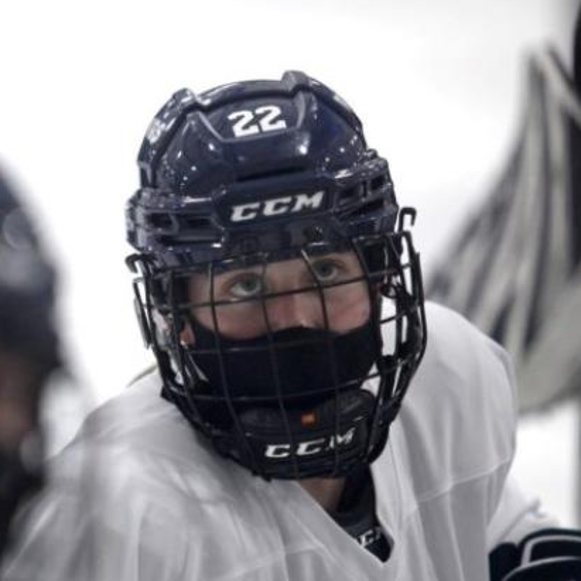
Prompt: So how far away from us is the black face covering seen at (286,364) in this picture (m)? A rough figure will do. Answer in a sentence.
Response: The camera's distance to the black face covering seen at (286,364) comes out to 2.5 m.

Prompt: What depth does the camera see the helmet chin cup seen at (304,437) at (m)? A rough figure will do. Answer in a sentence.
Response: The helmet chin cup seen at (304,437) is at a depth of 2.5 m.

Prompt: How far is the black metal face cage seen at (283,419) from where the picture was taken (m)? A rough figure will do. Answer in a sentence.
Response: The camera sees the black metal face cage seen at (283,419) at a depth of 2.5 m.

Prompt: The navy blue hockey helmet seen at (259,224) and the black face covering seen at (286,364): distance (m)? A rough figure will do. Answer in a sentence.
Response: Going straight from the navy blue hockey helmet seen at (259,224) to the black face covering seen at (286,364) covers 0.1 m.

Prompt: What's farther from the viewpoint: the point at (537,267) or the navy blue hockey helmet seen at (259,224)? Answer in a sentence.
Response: Between the point at (537,267) and the navy blue hockey helmet seen at (259,224), the object deeper in the scene is the point at (537,267).

